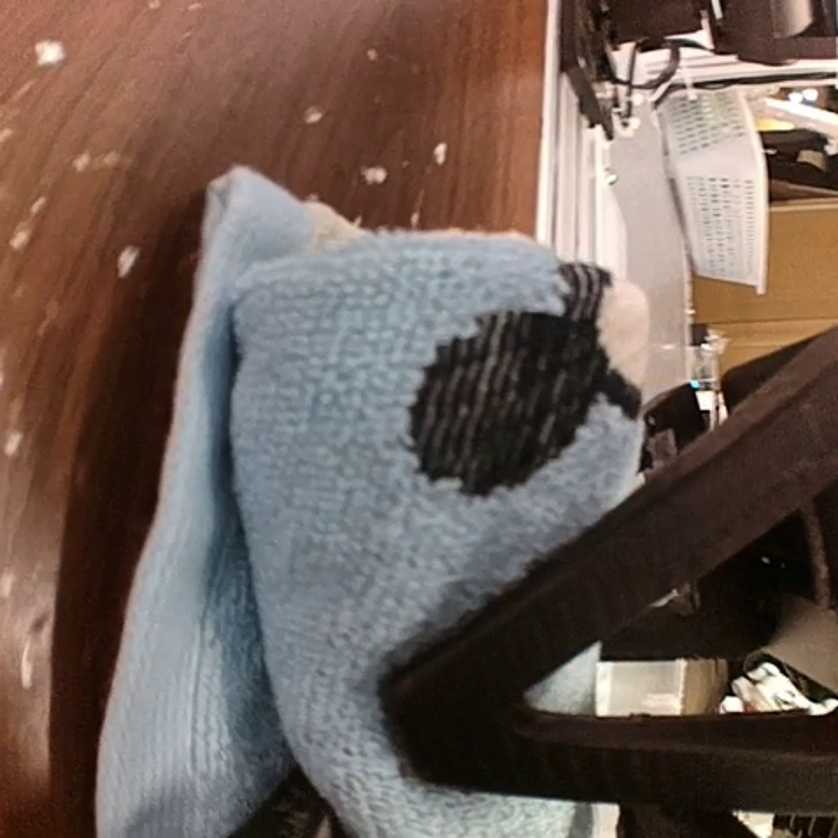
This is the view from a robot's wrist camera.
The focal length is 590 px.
<question>What's the sideways correction so the jaws line up with the towel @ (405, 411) (centimeters)? No need to be exact. Answer in a sentence.</question>
<answer>To be in line with the towel, the fingertips should slide 1 cm to the left.</answer>
<question>The towel: how far above or below the gripper axis, as the wrist camera sees it (centimeters)? No need to be exact. Answer in a sentence.</question>
<answer>From the hand camera's perspective, the towel is offset from the gripper centerline by 6 cm up.</answer>
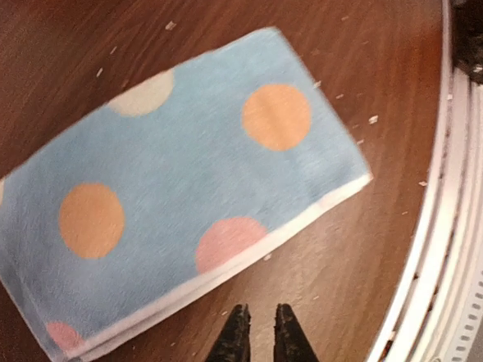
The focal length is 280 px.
<question>What's the sideways correction so the jaws line up with the spotted towel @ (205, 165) (centimeters)? No need to be exact. Answer in a sentence.</question>
<answer>To be in line with the spotted towel, the fingertips should slide 4 cm to the left.</answer>
<question>The spotted towel: how far above or below the gripper axis, as the wrist camera sees it (centimeters)? No need to be exact. Answer in a sentence.</question>
<answer>From the hand camera's perspective, the spotted towel is offset from the gripper centerline by 2 cm up.</answer>
